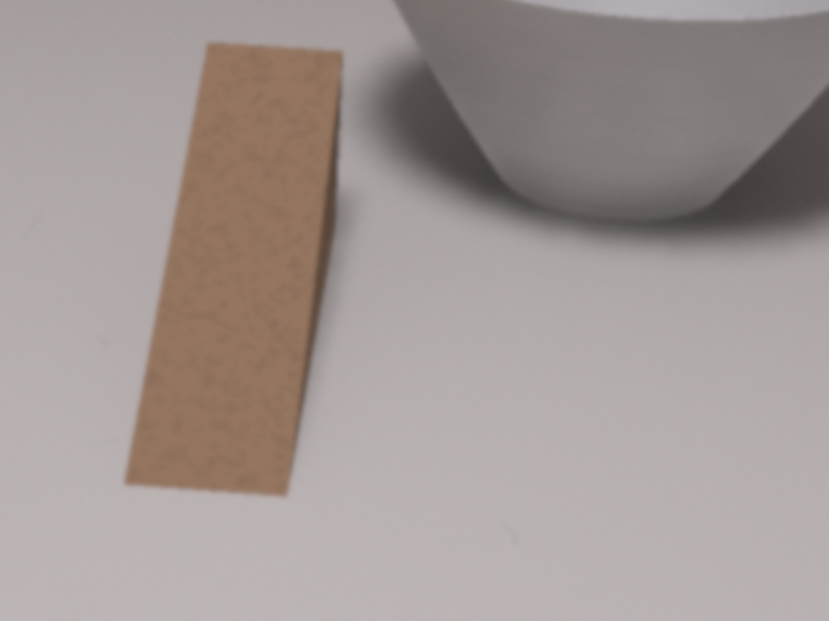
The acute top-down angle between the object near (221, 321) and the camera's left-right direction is 87 deg.
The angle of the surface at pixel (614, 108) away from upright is 30 deg.
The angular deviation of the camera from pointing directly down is 61 deg.
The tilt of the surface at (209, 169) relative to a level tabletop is 21 deg.
